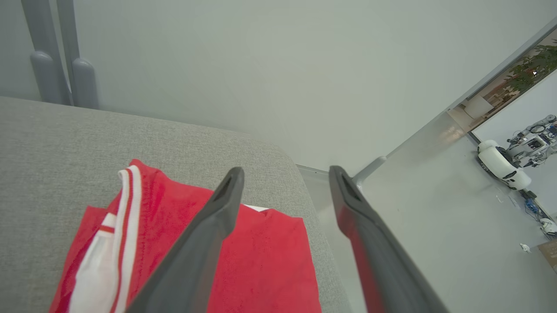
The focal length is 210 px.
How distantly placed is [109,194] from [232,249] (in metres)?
0.134

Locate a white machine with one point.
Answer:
(500, 162)

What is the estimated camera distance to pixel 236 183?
9.7cm

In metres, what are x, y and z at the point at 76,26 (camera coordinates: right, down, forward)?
(-0.394, -0.254, 0.395)

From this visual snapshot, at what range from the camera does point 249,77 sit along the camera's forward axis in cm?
56.1

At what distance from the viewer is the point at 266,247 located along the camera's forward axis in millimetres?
199

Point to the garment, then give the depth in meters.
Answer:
(261, 256), 0.193 meters

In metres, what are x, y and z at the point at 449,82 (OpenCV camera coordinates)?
(0.589, -0.255, 0.725)

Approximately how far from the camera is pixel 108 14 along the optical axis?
0.396 metres

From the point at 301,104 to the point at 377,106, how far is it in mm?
280

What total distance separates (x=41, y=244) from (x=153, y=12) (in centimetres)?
44.1

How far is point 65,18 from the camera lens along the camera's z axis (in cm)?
38.1

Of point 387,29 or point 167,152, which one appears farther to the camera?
point 387,29

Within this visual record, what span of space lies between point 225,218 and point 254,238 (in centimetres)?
12.7

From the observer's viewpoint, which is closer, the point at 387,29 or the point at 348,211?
the point at 348,211

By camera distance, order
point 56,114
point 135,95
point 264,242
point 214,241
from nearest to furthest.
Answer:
point 214,241 → point 264,242 → point 56,114 → point 135,95

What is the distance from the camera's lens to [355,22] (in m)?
0.511

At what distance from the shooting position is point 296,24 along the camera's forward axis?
1.603 ft

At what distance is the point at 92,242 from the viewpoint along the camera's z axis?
5.05 inches
